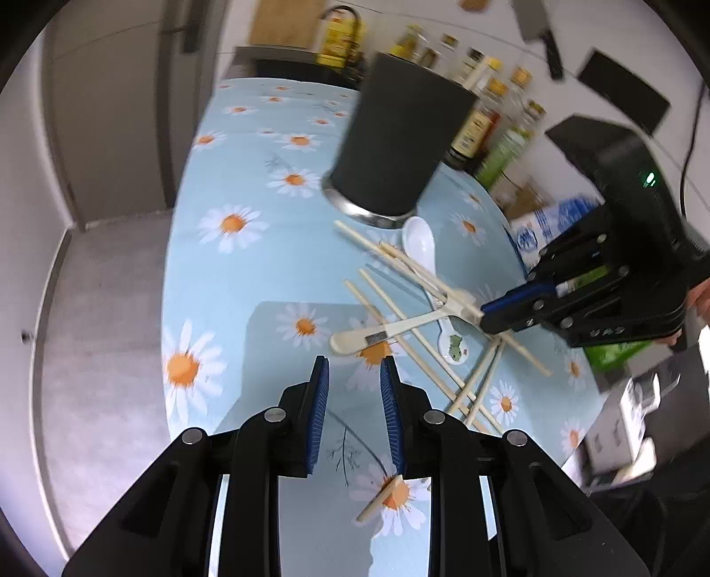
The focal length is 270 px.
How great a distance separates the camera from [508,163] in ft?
1.23

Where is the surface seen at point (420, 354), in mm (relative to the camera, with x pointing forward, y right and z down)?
(209, 50, 45)

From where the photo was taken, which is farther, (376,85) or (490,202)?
(490,202)

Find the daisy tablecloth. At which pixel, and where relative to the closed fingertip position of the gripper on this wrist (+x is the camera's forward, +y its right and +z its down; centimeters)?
(249, 284), offset (6.5, -8.1, -4.4)

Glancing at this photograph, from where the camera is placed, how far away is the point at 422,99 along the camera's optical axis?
0.17 meters

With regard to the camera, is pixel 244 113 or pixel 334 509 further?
pixel 244 113

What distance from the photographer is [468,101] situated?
0.18 meters

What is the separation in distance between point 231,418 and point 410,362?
133mm

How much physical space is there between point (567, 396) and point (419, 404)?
287mm

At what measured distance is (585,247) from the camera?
118 mm

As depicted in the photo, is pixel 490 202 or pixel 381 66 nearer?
pixel 381 66

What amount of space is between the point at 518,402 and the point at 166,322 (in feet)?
0.99

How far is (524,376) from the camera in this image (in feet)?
0.77

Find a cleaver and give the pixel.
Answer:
(538, 26)

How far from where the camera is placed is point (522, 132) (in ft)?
1.15

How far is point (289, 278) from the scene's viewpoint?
21.0 centimetres

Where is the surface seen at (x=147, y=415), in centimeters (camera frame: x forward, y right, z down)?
(74.7, -79.8, 45.0)

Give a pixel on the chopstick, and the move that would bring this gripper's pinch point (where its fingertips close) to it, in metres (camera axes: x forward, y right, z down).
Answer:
(394, 263), offset (0.123, 0.036, -0.066)

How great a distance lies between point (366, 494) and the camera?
0.458 ft

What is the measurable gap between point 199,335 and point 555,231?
1.481 ft
